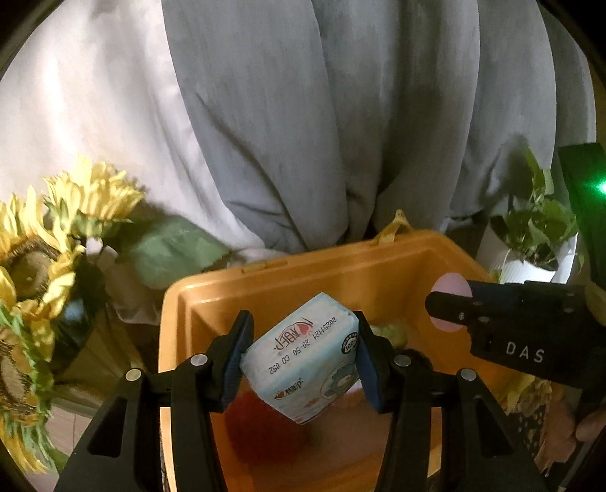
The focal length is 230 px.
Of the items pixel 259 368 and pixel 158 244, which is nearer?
pixel 259 368

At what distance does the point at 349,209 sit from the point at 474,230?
0.304 m

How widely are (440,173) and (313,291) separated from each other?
0.195 meters

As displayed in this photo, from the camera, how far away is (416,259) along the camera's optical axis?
240 mm

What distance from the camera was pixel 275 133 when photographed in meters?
0.186

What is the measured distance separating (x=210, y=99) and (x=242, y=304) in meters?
0.208

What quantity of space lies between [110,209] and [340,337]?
0.153 meters

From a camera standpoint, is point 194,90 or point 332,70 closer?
point 332,70

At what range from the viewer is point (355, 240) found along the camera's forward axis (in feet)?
1.025

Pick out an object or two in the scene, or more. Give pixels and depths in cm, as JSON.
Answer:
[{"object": "blue tissue pack", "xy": [303, 360], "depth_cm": 8.7}]

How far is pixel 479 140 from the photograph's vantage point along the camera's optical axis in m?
0.238

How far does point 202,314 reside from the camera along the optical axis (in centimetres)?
18.5

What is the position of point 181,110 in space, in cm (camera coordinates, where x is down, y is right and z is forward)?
(-17.2, -13.8, 20.6)

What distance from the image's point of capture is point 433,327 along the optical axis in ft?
0.827

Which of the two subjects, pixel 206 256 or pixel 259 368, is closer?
pixel 259 368

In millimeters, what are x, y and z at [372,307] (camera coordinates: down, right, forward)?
(59, 85, 263)

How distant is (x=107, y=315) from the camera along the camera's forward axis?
0.132m

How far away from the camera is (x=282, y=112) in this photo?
169 mm
